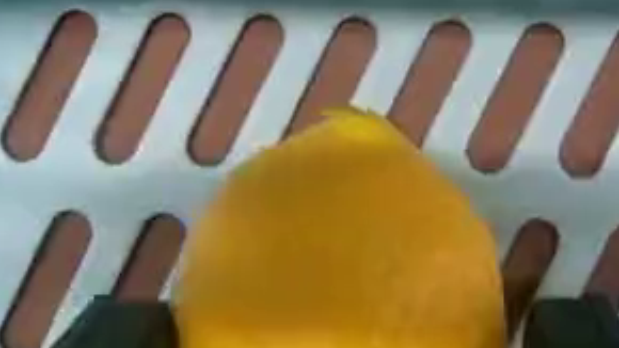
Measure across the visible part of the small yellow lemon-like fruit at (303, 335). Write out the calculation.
Physical size ≈ 5.6 cm
Opposite edges: (180, 335), (504, 335)
Apparent size = 504 - 180 = 324 px
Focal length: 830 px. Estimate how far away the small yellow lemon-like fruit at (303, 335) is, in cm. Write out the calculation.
Distance = focal length · physical size / apparent size = 830 · 5.6 / 324 = 14.3 cm
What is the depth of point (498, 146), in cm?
19.5
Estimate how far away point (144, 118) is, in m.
0.194
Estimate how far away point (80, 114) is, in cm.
19.3
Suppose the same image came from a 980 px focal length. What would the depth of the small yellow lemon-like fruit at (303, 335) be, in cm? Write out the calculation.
Distance = focal length · physical size / apparent size = 980 · 5.6 / 324 = 16.9 cm
